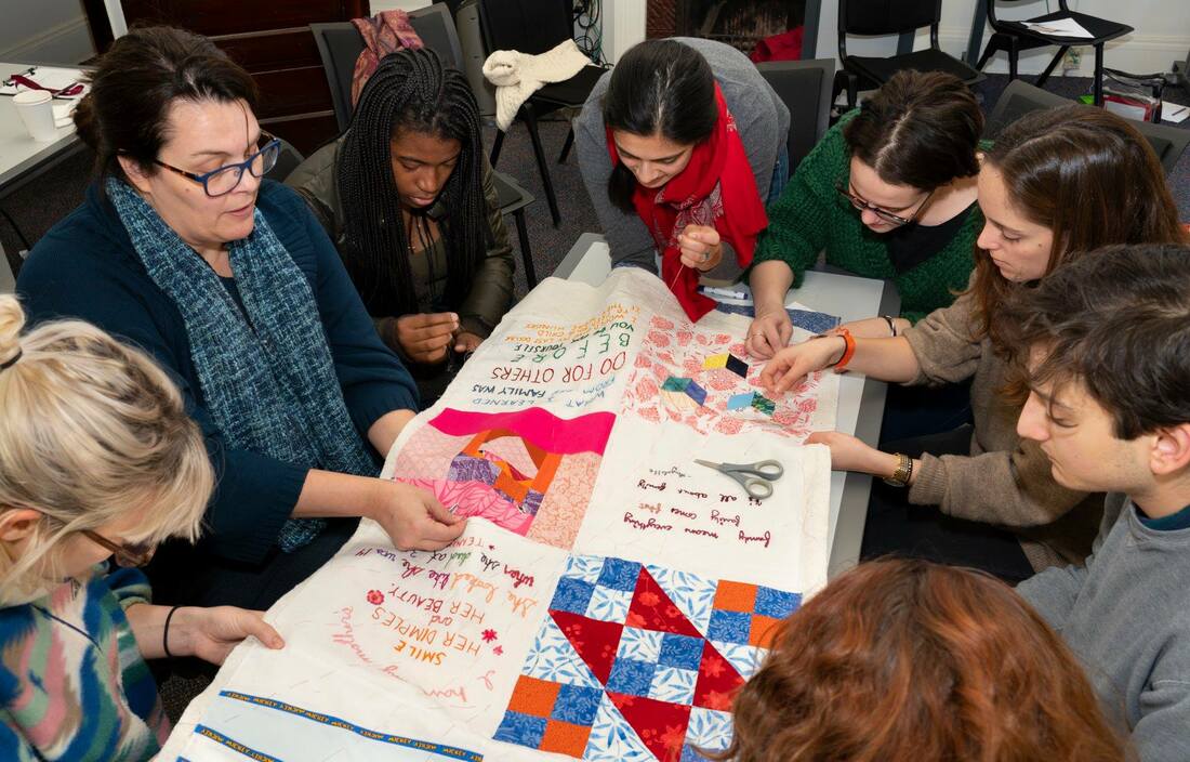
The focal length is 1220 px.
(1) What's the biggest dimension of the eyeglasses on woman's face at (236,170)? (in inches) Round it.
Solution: 6 in
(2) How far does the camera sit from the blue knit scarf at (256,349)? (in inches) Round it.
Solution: 66 in
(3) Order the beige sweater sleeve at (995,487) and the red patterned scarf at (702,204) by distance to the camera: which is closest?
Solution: the beige sweater sleeve
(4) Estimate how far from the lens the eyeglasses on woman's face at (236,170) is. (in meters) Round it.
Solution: 1.54 m
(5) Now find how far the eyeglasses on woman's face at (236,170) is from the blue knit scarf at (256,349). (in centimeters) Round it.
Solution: 26 cm
